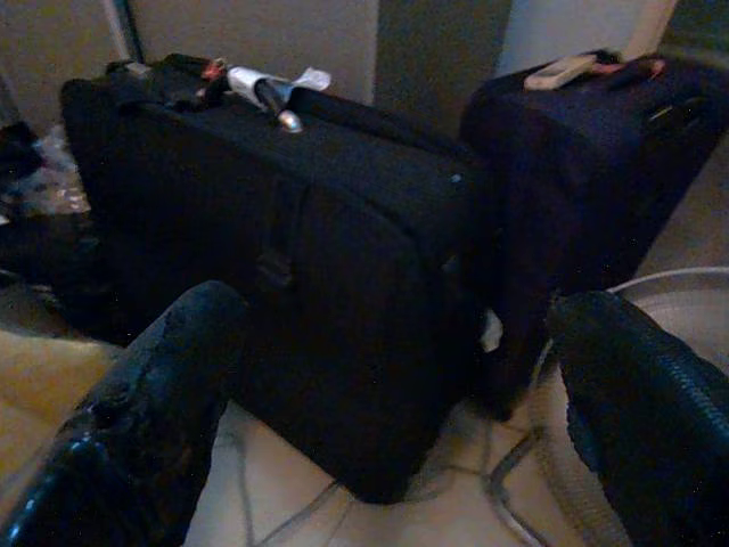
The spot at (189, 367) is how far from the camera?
7.4 cm
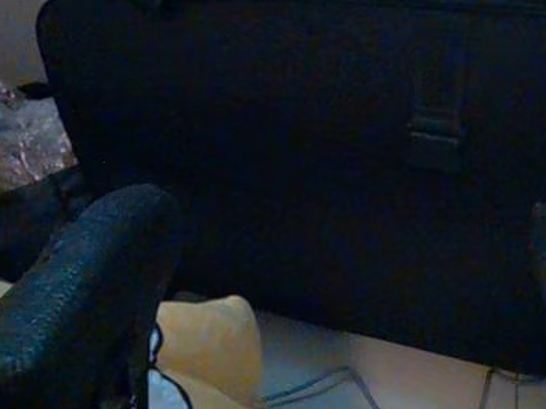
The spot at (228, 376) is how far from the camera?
50.2 cm
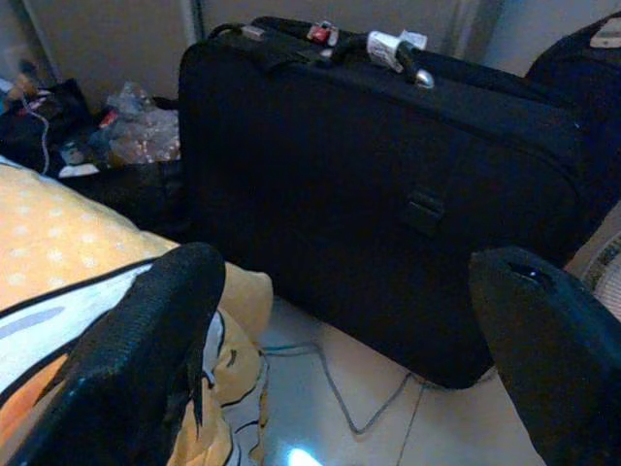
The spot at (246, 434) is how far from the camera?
54.4 cm
